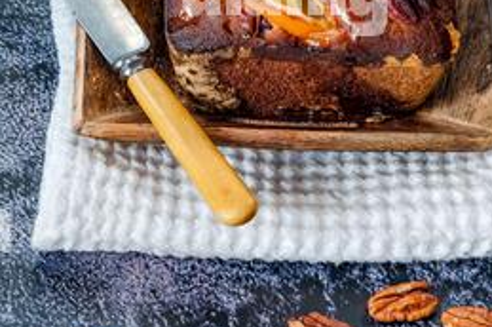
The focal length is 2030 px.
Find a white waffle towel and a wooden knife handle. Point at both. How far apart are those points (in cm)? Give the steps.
White waffle towel: at (301, 179), depth ≈ 87.1 cm
Wooden knife handle: at (194, 149), depth ≈ 81.4 cm
Difference across the image ≈ 4.6 cm
Depth difference = 87.1 − 81.4 = 5.7 cm
Distance = √(difference across the image² + depth difference²) = √(4.6² + 5.7²) = 7.3 cm
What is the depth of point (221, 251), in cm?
84.5
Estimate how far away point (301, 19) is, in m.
0.824
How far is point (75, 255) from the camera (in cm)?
85.4
